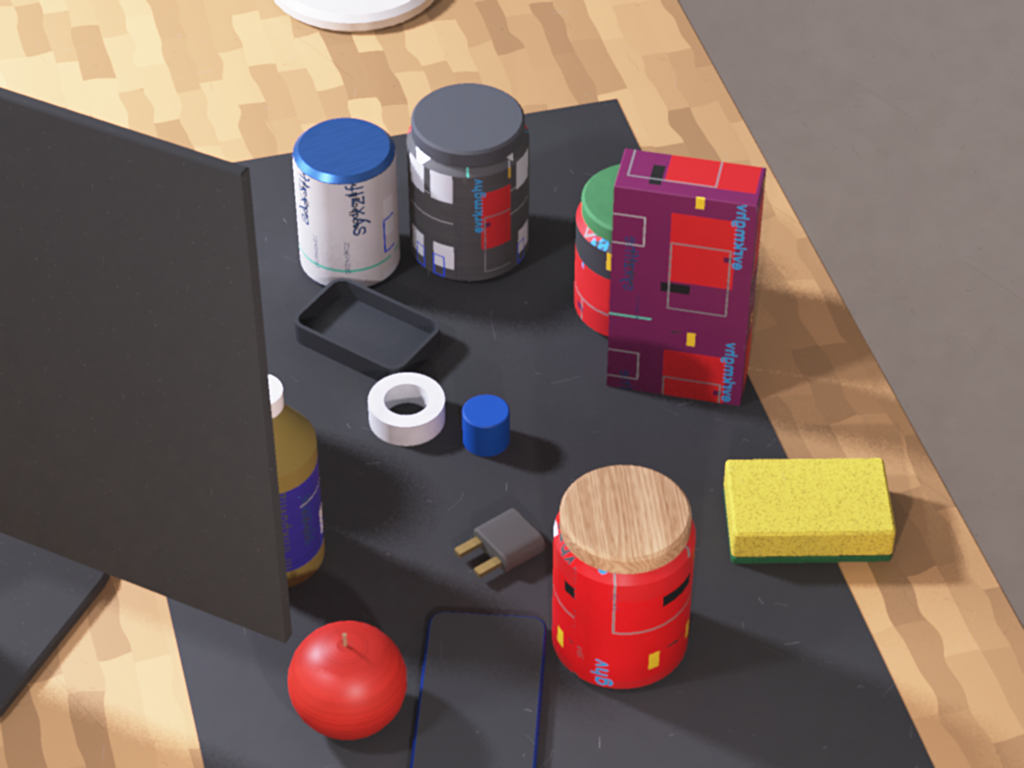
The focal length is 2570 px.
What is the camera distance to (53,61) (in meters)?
2.098

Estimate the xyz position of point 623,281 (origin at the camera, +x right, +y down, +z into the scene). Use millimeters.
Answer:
(76, -70, 1754)

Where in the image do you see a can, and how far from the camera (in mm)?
(347, 201), 1834 mm

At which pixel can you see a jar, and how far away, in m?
(622, 576), 1.555 m

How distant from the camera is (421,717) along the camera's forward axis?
1.605m

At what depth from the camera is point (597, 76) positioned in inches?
82.06

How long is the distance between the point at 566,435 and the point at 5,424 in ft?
1.451

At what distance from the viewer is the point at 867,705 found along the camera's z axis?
1.622m

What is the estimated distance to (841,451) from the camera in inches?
70.17

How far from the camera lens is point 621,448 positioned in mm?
1783

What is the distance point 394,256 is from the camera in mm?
1900

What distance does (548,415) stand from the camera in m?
1.806

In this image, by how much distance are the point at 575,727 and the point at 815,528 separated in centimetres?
21.5

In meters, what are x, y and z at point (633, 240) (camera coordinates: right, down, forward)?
(0.082, -0.096, 1.726)

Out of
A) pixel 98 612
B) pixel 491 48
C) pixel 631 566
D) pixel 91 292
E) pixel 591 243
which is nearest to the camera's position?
pixel 91 292

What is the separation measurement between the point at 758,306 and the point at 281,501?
1.427 ft

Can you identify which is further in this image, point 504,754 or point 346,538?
point 346,538

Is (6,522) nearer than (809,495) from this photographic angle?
Yes

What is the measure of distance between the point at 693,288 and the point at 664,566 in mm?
256
